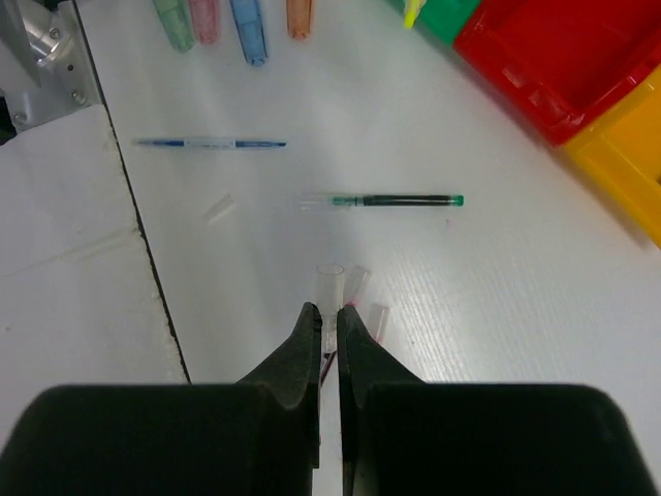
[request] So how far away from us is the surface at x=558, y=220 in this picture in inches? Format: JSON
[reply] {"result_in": 13.5}
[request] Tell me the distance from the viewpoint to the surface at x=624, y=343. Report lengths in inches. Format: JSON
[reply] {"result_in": 13.1}
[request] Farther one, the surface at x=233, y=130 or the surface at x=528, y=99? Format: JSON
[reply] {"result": "surface at x=233, y=130"}
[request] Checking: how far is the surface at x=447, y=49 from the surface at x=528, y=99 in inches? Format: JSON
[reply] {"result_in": 3.5}
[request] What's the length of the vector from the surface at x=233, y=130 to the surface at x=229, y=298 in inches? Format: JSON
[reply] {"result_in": 6.0}
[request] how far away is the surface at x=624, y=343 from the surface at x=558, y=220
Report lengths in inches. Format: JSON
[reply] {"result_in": 4.5}
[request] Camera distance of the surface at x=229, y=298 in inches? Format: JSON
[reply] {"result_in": 14.2}
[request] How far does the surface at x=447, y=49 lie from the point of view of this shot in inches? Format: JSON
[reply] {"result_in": 14.0}
